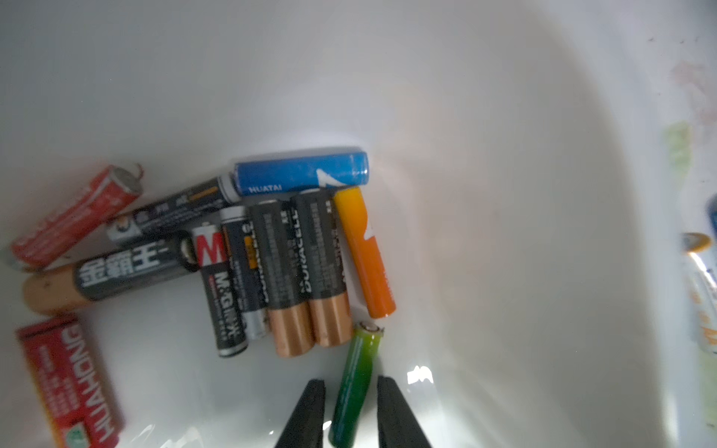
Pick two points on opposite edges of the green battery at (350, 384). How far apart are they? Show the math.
True span ≈ 1.0 cm
Edge pixels: (340, 382), (367, 389)
Apparent span = √((367 − 340)² + (389 − 382)²) = 28 px
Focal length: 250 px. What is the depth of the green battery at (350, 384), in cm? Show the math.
Depth = focal length × true span / apparent span = 250 × 1.0 / 28 = 8.9 cm
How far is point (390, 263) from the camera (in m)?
0.090
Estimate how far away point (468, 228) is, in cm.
9.1
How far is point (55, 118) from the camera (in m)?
0.079
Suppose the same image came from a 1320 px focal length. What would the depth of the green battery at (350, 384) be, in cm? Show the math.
Depth = focal length × true span / apparent span = 1320 × 1.0 / 28 = 47.1 cm
